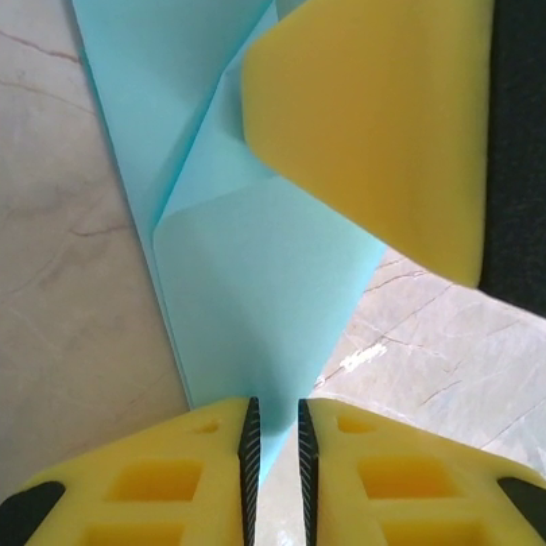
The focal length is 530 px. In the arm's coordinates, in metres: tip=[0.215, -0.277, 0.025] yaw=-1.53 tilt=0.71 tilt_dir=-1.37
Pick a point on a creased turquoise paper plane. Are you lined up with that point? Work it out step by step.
Creased turquoise paper plane: at (259, 273)
Going straight down, the gripper lands at: (248, 400)
Error right in the image ≈ 0.002 m
Error up in the image ≈ 0.026 m
Image right, in the arm's axes = (cos(yaw), sin(yaw)) = (cos(-1.53), sin(-1.53)) = (0.041, -0.999)
Image up, in the arm's axes = (-sin(yaw), cos(yaw)) = (0.999, 0.041)
Move = error right · image right + error up · image up = 0.002 · (0.041, -0.999) + 0.026 · (0.999, 0.041) = (0.026, -0.001) m
Goal = tip + move = (0.215, -0.277) + (0.026, -0.001) = (0.241, -0.278) m
Length of the move = √(0.026² + (-0.001)²) = 0.026 m
Lined up (within 0.02 m)? 0.026 ≥ 0.02, so no
